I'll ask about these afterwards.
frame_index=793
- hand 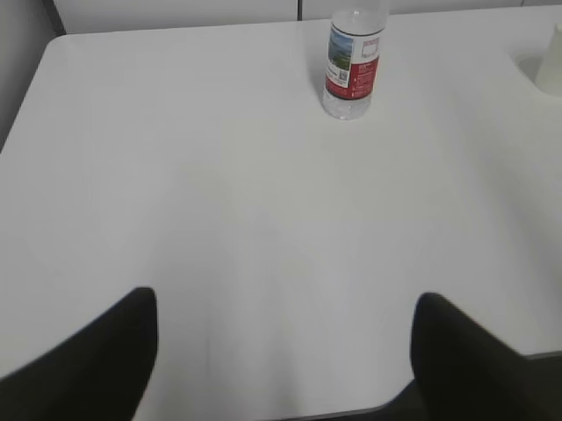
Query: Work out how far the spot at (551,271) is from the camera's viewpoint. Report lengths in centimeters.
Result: 41.0 cm
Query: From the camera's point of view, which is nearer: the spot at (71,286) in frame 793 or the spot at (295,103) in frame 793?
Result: The spot at (71,286) in frame 793
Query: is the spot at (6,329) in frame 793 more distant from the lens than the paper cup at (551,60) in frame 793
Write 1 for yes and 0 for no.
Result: 0
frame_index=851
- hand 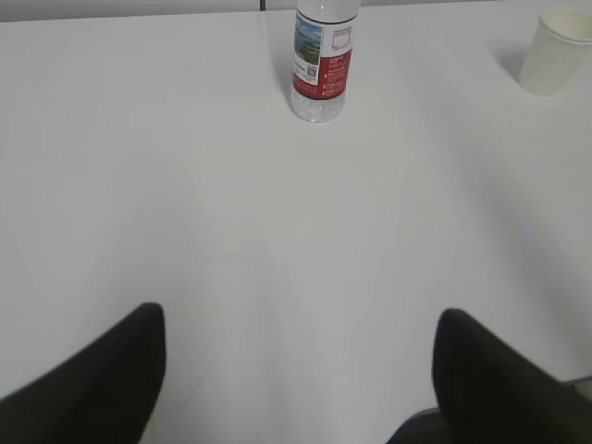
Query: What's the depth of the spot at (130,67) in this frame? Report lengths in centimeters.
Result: 56.8 cm
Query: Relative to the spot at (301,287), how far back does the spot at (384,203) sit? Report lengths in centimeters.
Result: 6.3 cm
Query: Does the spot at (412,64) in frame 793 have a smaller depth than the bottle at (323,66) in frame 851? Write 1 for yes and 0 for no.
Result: 0
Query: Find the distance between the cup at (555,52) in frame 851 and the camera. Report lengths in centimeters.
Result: 52.1 cm
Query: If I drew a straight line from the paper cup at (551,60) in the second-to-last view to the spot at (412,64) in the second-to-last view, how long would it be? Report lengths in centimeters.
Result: 17.4 cm
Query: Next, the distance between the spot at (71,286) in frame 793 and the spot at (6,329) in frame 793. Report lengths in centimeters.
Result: 6.1 cm
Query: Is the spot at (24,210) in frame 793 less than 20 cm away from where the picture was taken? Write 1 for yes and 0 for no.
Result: 0
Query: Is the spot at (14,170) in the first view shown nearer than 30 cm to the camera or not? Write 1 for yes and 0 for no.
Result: 0
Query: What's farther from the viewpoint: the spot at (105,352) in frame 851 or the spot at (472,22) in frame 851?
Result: The spot at (472,22) in frame 851
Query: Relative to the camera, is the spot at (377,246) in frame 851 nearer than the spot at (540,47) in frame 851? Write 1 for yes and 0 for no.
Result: 1
